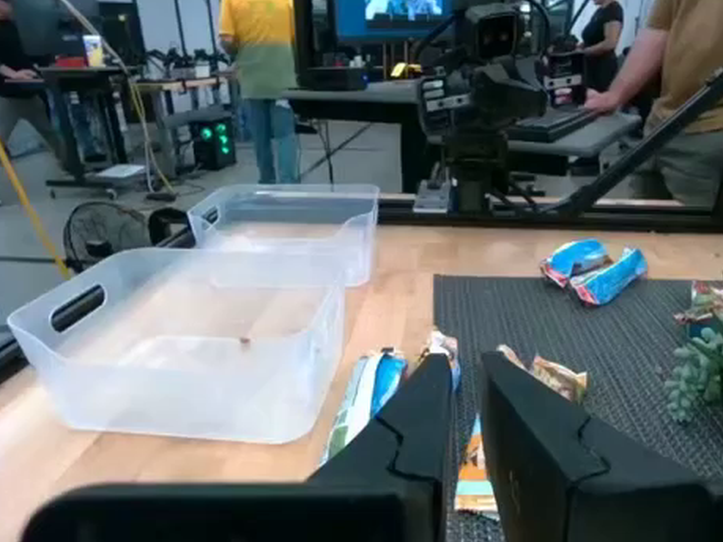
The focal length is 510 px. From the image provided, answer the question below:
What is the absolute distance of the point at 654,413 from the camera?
0.340 meters

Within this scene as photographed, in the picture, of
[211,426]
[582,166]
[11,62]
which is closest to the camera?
[211,426]

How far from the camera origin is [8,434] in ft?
1.205

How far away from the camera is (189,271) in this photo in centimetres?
46.8

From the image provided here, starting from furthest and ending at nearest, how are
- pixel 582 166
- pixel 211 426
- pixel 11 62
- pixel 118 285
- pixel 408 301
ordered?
pixel 11 62, pixel 582 166, pixel 408 301, pixel 118 285, pixel 211 426

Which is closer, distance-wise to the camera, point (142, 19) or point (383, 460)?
point (383, 460)

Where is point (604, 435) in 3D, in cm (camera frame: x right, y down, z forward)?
(3.3, 2.2, 6.5)

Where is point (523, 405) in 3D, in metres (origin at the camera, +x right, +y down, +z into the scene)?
(0.025, 0.021, 0.077)

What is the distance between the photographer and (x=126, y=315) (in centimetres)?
45.1

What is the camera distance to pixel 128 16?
13.770 ft

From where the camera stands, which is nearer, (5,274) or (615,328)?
(615,328)

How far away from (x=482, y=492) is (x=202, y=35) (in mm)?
4825

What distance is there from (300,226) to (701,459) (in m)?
0.552

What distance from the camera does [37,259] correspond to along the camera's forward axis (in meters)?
3.009

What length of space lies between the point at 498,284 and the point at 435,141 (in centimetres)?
17.0

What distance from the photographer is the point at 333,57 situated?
124.5 centimetres

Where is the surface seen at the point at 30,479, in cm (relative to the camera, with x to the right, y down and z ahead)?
(-20.0, 12.7, 32.6)

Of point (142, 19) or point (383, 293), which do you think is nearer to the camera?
point (383, 293)

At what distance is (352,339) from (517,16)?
365mm

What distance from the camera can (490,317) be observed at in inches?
18.87

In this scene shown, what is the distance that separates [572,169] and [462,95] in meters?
0.548

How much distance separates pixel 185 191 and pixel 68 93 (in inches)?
39.70

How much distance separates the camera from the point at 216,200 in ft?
2.090
